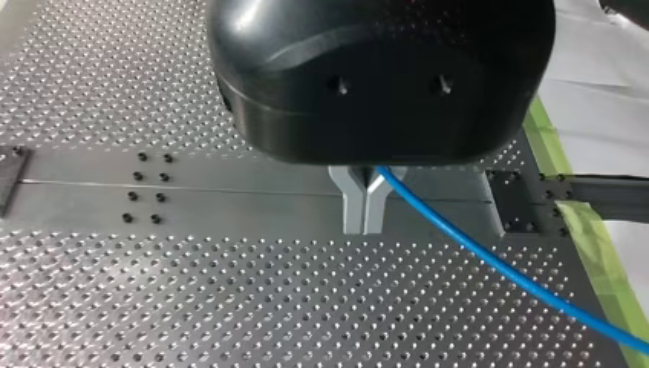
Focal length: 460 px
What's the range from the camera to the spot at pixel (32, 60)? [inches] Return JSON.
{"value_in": 25.6}
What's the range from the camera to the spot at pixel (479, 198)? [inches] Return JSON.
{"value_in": 24.0}
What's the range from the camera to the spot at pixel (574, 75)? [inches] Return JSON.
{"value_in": 31.5}
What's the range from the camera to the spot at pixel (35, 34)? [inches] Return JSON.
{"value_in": 26.8}
